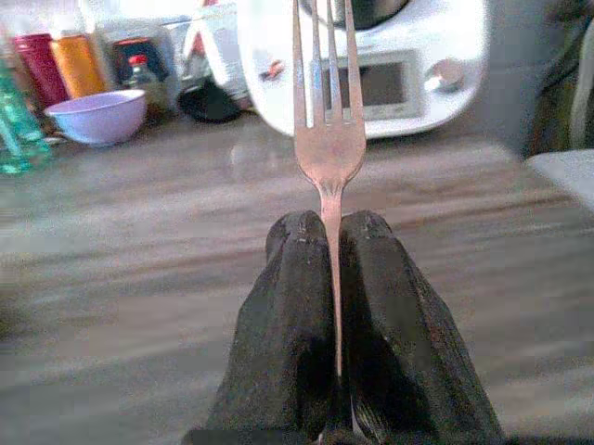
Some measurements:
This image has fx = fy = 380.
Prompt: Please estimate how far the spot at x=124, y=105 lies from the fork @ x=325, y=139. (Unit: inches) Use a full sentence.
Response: The distance from the spot at x=124, y=105 to the fork @ x=325, y=139 is 20.4 in.

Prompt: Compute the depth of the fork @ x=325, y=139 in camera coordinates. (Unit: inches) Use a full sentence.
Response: From where the picture was taken, the fork @ x=325, y=139 is about 4.7 in away.

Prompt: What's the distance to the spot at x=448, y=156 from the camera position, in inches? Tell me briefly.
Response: The spot at x=448, y=156 sits 15.2 in from the camera.

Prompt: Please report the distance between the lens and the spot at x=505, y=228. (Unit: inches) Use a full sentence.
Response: The distance from the camera to the spot at x=505, y=228 is 10.4 in.

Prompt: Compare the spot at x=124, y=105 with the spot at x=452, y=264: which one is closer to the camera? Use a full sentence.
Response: Of the spot at x=124, y=105 and the spot at x=452, y=264, the lower depth value goes to the spot at x=452, y=264.

